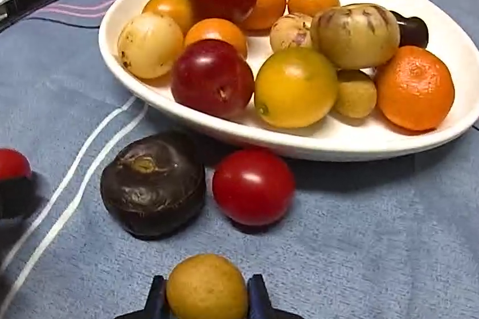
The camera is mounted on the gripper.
Q1. Leave the leftmost of the two items and take the other. Which one gets taken, the small red tomato at (253, 187) or the streaked yellow-green fruit at (361, 35)?
A1. the streaked yellow-green fruit

Q2. Which way would you flick the small red tomato at (253, 187), right or left from the camera's view, to widen its gap to the streaked yellow-green fruit at (361, 35)?
A2. left

Q3. If you pan a magnifier downward starting at the photo's top edge, which of the yellow fruit at (206, 289) or the streaked yellow-green fruit at (361, 35) does it pass over first?
A3. the streaked yellow-green fruit

Q4. When handing tools across in bottom-to-top image order, which of the small red tomato at (253, 187) or the yellow fruit at (206, 289) passes over first?
A4. the yellow fruit

